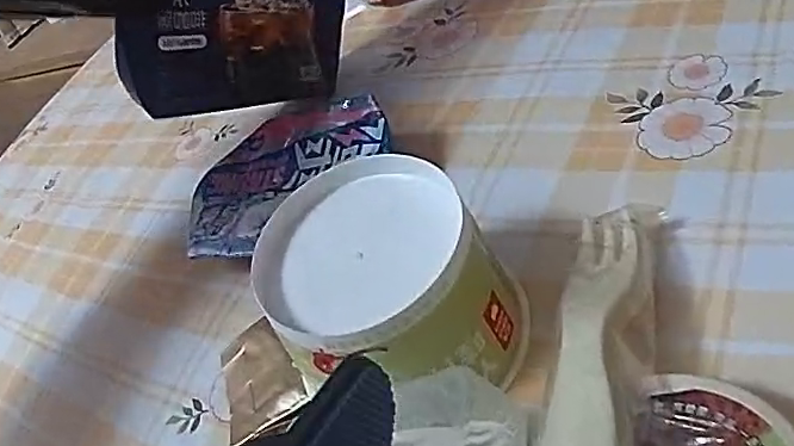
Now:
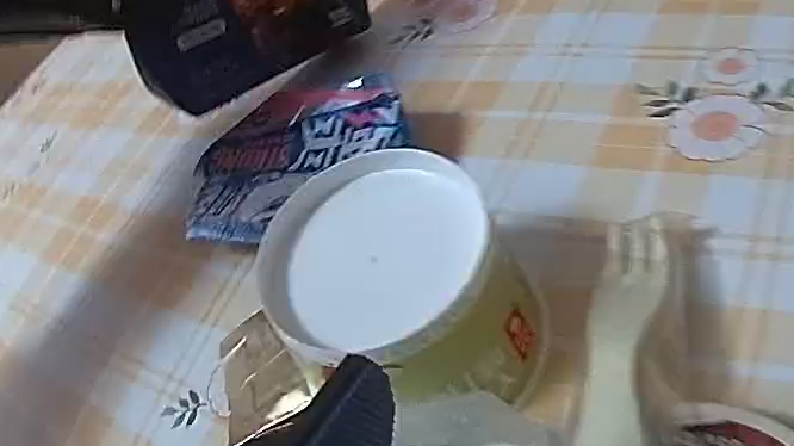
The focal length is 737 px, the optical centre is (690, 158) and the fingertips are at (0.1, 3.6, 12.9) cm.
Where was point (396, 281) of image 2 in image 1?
[381, 272]
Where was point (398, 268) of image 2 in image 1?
[383, 261]
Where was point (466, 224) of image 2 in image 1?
[445, 216]
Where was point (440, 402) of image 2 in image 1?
[423, 383]
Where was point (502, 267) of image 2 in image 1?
[480, 257]
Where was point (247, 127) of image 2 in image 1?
[243, 152]
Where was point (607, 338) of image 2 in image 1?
[578, 317]
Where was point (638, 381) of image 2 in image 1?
[607, 354]
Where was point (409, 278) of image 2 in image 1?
[393, 269]
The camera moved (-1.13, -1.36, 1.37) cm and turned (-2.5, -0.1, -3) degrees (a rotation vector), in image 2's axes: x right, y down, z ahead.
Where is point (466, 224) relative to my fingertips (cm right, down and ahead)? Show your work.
In image 1: (445, 216)
Lens distortion: small
With the camera's turn undone = (445, 216) rotated by (2.5, 0.1, 3) degrees = (445, 171)
Disparity in y = 171 - 224 = -53 px
Pixels from centre = 171 - 158 = 13 px
Depth = (focal length * move down - pixels from centre * move ahead) / disparity = (737 * (-1.36) - 13 * 1.37) / (-53) = (-1002.32 - 17.81) / (-53) = -1020.13 / (-53) = 19.2 cm
Right of the camera: about -6.0 cm
Down from the camera: about 1.8 cm
From the fingertips = (right, down, depth) - fingertips = (-6.0, 1.8, 19.2) - (0.1, 3.6, 12.9) = (-6.1, -1.8, 6.3) cm
Between the fingers? no
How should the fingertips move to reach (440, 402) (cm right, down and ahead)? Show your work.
In image 1: (423, 383)
Lens distortion: significant, but it mostly cancels in the depth
With the camera's turn undone = (423, 383) rotated by (2.5, 0.1, 3) degrees = (417, 334)
Disparity in y = 334 - 402 = -68 px
Pixels from centre = 334 - 158 = 176 px
Depth = (focal length * move down - pixels from centre * move ahead) / disparity = (737 * (-1.36) - 176 * 1.37) / (-68) = (-1002.32 - 241.12) / (-68) = -1243.44 / (-68) = 18.3 cm
Right of the camera: about -6.7 cm
Down from the camera: about 6.5 cm
From the fingertips = (right, down, depth) - fingertips = (-6.7, 6.5, 18.3) - (0.1, 3.6, 12.9) = (-6.8, 2.9, 5.4) cm
Between the fingers? no
